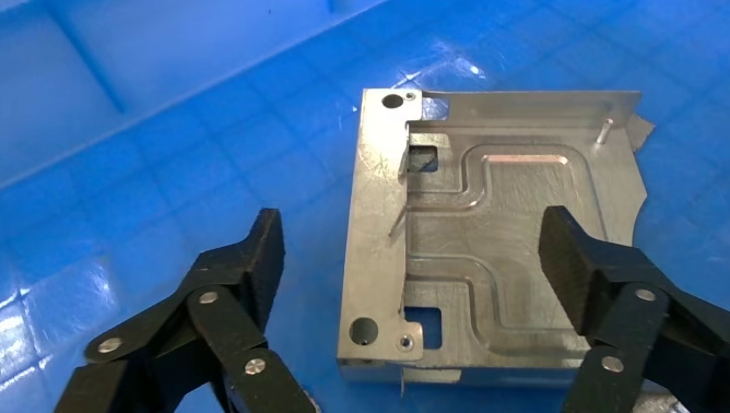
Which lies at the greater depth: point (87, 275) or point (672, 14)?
point (672, 14)
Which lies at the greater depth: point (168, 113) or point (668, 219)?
point (168, 113)
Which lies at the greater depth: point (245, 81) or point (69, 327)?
point (245, 81)
